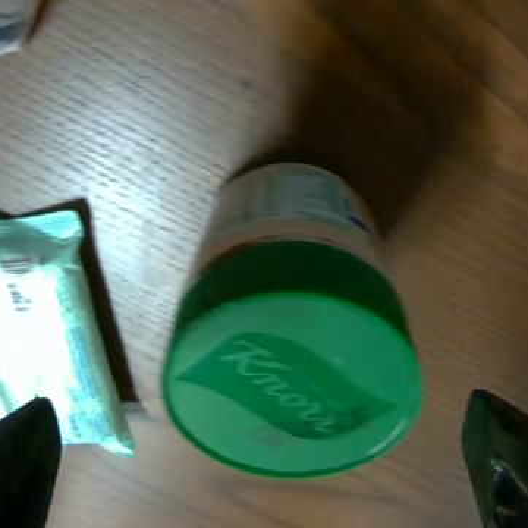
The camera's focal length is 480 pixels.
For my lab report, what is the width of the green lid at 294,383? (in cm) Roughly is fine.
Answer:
6
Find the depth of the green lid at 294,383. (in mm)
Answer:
117
